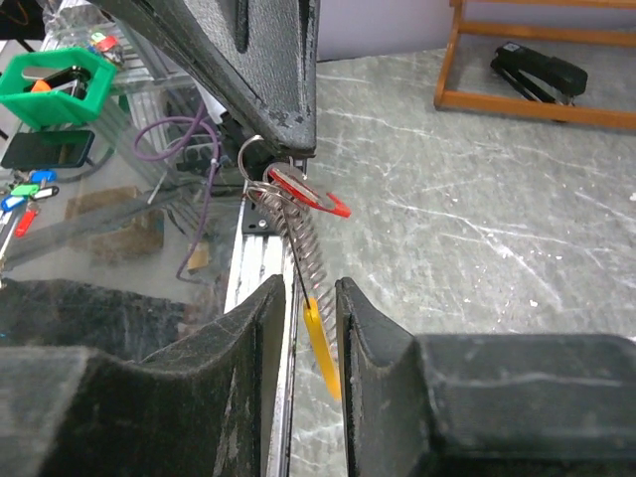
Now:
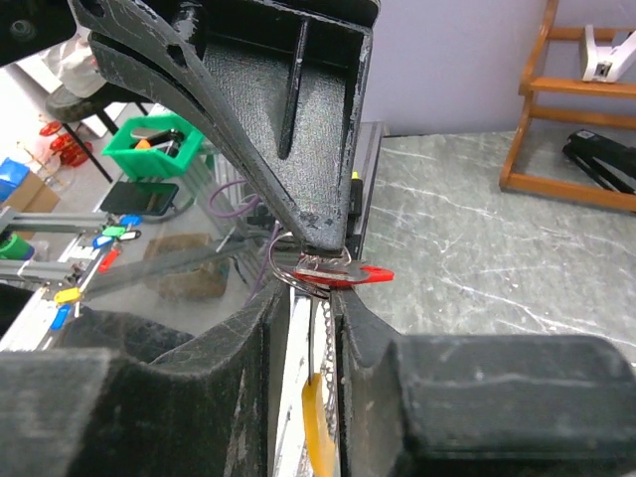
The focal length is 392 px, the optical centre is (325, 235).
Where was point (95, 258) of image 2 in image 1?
[9, 222]
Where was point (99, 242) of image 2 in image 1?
[10, 204]
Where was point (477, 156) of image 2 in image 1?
[410, 76]
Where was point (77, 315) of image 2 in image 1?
[1, 287]
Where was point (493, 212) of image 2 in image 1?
[430, 131]
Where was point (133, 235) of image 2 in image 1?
[50, 191]
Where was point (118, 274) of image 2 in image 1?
[40, 238]
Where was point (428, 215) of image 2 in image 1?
[368, 139]
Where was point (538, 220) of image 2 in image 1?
[471, 135]
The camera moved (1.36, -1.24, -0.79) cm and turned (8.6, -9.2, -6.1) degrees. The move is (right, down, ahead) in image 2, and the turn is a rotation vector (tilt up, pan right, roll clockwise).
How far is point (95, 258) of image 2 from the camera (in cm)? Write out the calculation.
Match in image 1: (9, 222)
Lens distortion: small
Corrected for the turn = (9, 222) rotated by (-8.6, 9.2, 6.1) degrees = (101, 252)
Disparity in x = 101 - 95 = 6 px, too small to triangulate
Depth ≈ 72.6 cm
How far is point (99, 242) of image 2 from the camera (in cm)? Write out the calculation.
Match in image 1: (10, 204)
Lens distortion: small
Corrected for the turn = (10, 204) rotated by (-8.6, 9.2, 6.1) degrees = (105, 237)
Disparity in x = 105 - 99 = 6 px, too small to triangulate
Depth ≈ 74.2 cm
